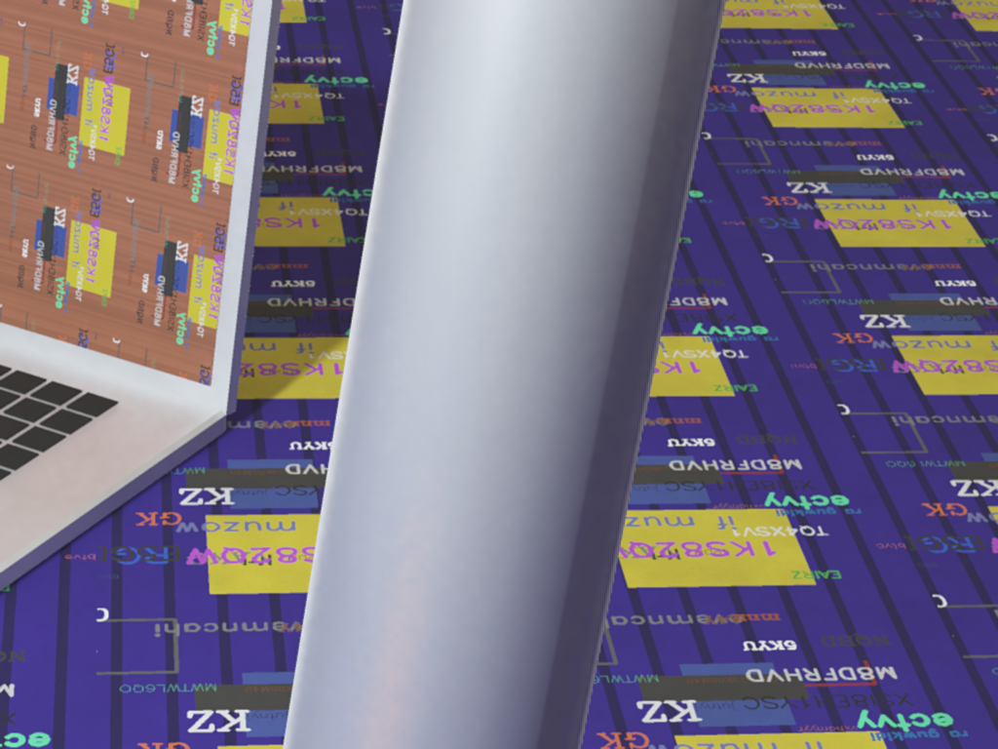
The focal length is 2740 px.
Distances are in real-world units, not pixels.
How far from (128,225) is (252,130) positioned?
0.079m

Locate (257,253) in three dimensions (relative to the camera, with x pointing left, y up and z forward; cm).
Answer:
(12.0, 6.0, 136.6)

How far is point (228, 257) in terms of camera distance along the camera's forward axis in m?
1.170

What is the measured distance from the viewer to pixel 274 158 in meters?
1.477

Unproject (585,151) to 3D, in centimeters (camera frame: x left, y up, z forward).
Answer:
(-1.8, 4.6, 56.3)

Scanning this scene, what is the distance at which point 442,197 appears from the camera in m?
0.571

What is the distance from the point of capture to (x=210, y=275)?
3.858 feet

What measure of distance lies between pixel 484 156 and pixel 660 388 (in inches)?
27.46

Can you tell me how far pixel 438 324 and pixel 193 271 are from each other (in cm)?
61.5

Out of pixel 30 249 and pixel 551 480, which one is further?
pixel 30 249

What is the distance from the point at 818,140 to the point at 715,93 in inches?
3.39

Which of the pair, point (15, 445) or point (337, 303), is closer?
point (15, 445)

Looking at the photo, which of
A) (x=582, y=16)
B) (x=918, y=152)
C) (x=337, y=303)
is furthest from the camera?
(x=918, y=152)

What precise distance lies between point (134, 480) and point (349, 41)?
22.53 inches

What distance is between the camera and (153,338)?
1.197 m

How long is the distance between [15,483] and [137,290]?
4.62 inches

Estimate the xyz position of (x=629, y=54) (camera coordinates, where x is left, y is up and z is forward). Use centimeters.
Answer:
(-2.7, 6.5, 56.0)

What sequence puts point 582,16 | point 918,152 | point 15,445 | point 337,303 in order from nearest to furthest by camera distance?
1. point 582,16
2. point 15,445
3. point 337,303
4. point 918,152

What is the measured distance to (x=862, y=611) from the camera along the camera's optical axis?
1091 millimetres

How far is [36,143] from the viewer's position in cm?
120.3

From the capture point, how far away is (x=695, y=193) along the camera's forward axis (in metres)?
1.466

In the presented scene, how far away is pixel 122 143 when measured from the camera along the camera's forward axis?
3.878 ft

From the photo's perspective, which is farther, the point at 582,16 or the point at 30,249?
the point at 30,249
